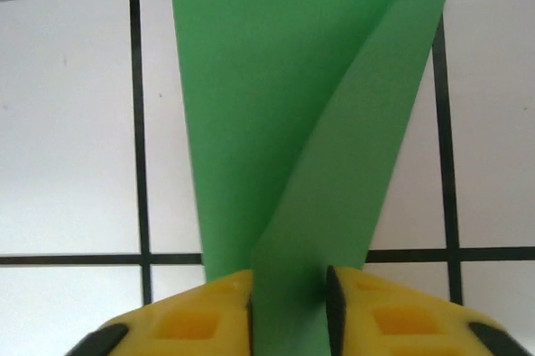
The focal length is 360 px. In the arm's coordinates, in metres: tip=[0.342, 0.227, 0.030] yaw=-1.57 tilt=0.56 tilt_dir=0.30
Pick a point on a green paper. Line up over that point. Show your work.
Green paper: at (321, 226)
Spot straight below the gripper: (298, 283)
Offset right in the image ≈ 0.006 m
Offset up in the image ≈ 0.015 m
Image right, in the arm's axes = (cos(yaw), sin(yaw)) = (cos(-1.57), sin(-1.57)) = (0.001, -1.000)
Image up, in the arm's axes = (-sin(yaw), cos(yaw)) = (1.000, 0.001)
Move = offset right × image right + offset up × image up = 0.006 × (0.001, -1.000) + 0.015 × (1.000, 0.001) = (0.015, -0.006) m
New position = tip + move = (0.342, 0.227) + (0.015, -0.006) = (0.357, 0.221) m
Distance to move = √(0.015² + (-0.006)²) = 0.016 m
Lined up before moving (within 0.02 m)? 0.016 < 0.02, so yes
